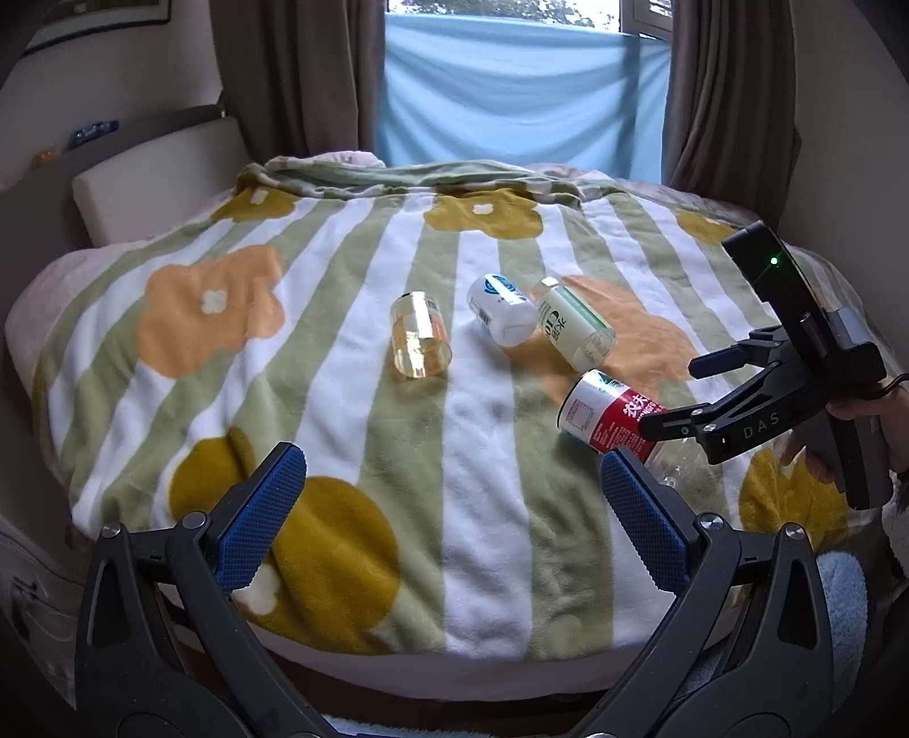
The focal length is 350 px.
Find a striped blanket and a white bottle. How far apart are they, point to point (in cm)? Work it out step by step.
Striped blanket: at (446, 524), depth: about 24.2 cm
White bottle: at (497, 303), depth: about 37.8 cm
Difference across the image: about 19.0 cm
Depth difference = 37.8 - 24.2 = 13.6 cm
Distance = sqrt(difference across the image^2 + depth difference^2) = sqrt(19.0^2 + 13.6^2) = 23.4 cm
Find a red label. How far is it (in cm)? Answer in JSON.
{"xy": [617, 426], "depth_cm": 25.3}
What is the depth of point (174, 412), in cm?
29.2
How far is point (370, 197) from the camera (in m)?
0.74
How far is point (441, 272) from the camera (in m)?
0.53
